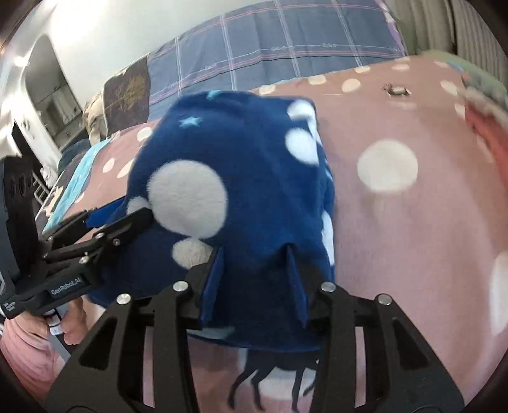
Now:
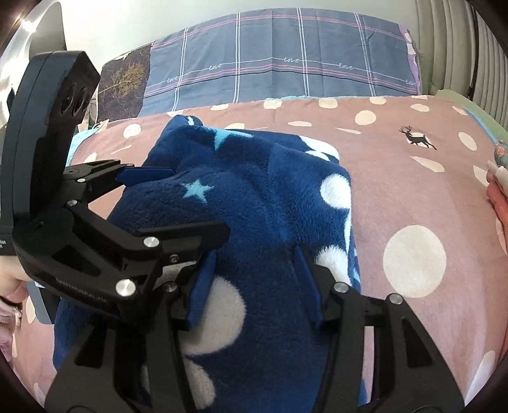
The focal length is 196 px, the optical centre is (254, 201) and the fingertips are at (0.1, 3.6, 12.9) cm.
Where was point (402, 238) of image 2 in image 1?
[375, 152]
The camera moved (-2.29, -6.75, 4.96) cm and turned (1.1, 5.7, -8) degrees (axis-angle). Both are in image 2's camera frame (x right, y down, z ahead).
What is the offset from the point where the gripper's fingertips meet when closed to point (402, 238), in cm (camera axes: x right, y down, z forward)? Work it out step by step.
Same point in image 1: (375, 152)
Lens distortion: too large to triangulate
Depth ≈ 14.2 cm
Right of the camera ≈ 14.0 cm
Down from the camera ≈ 3.5 cm
Offset = (right, down, depth) - fingertips = (14.0, 3.5, 14.2) - (0.1, 3.6, 12.9) = (13.9, -0.1, 1.3) cm
Is that point where the fingertips would close? no
